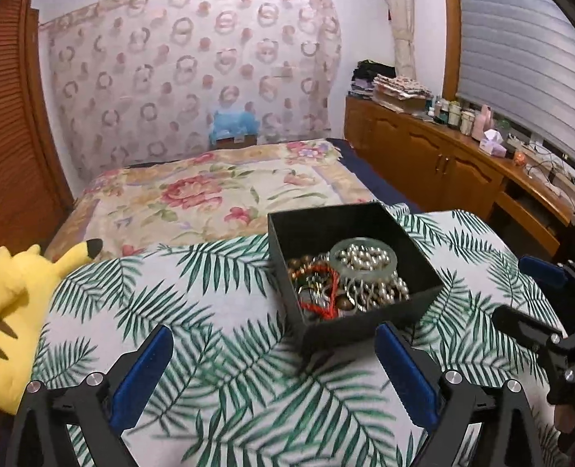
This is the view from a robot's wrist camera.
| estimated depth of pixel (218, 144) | 1.735 meters. |
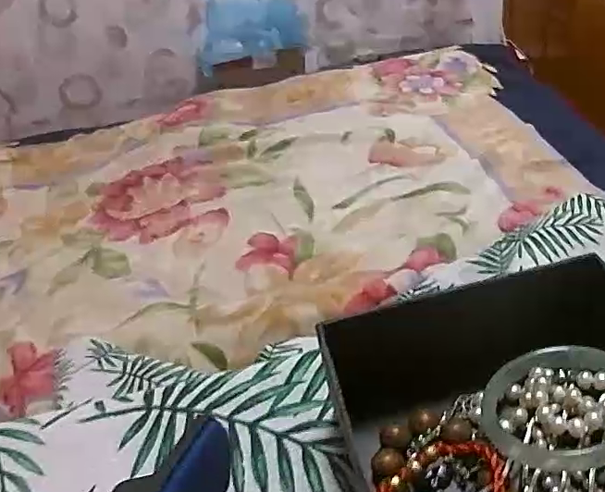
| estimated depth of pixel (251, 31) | 1.825 meters. |
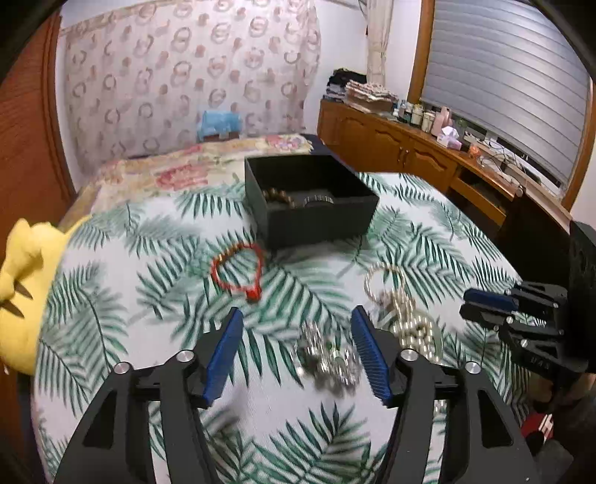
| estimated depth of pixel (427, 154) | 1.135 meters. |
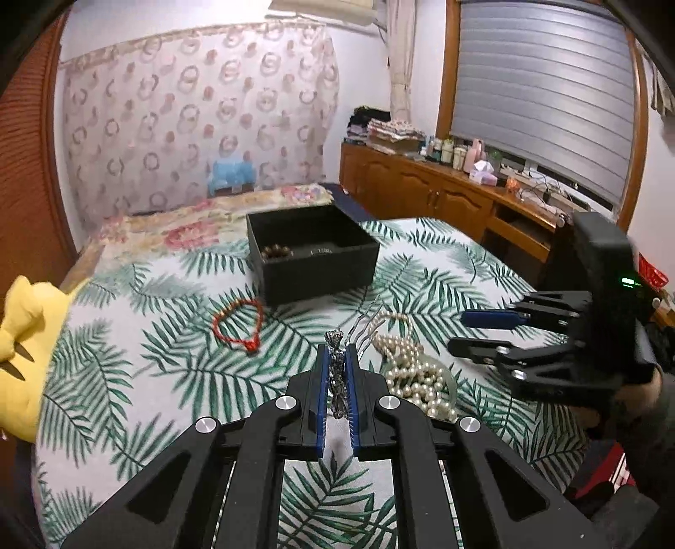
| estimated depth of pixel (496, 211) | 1.103 meters. |
